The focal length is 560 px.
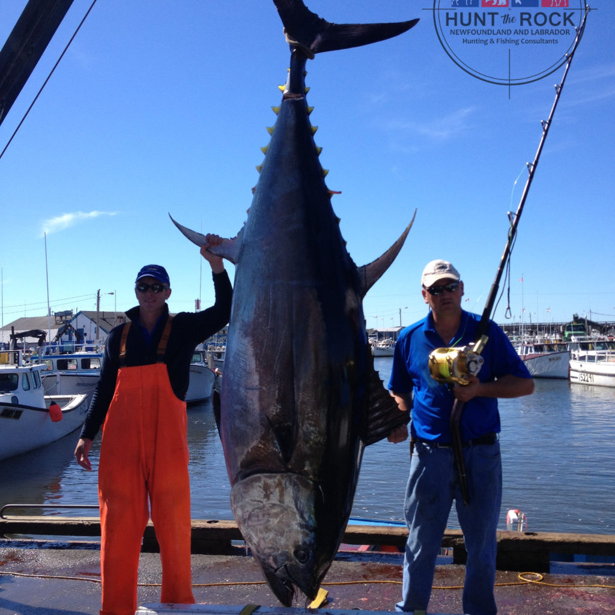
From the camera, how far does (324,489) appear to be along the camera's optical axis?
5.41 feet

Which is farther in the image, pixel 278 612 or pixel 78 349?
pixel 78 349

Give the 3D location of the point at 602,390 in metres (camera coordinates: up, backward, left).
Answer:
(-4.36, -29.69, -15.54)

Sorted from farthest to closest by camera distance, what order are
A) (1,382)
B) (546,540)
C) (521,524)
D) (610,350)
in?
1. (610,350)
2. (1,382)
3. (521,524)
4. (546,540)

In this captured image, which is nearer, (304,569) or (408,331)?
(304,569)

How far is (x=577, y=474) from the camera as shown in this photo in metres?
12.0

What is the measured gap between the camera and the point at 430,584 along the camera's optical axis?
7.14 feet

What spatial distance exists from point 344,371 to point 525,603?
189 cm

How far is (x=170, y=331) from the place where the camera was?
245 cm

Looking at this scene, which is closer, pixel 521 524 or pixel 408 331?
pixel 408 331

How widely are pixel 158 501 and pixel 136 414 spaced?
36 cm

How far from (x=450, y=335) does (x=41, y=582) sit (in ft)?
8.69

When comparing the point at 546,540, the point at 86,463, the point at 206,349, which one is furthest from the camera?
the point at 206,349

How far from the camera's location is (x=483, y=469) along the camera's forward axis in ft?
7.02

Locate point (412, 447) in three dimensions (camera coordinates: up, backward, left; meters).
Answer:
(-0.57, -2.28, -0.43)

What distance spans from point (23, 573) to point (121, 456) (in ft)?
5.46

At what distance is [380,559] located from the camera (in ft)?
11.4

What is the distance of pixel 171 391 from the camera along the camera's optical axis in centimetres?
237

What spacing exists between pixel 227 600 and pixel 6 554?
170 cm

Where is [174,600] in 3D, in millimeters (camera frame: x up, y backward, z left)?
(-1157, -2219, 525)

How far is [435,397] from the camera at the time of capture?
7.27 ft

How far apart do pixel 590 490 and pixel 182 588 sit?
417 inches

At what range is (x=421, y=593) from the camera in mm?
2170
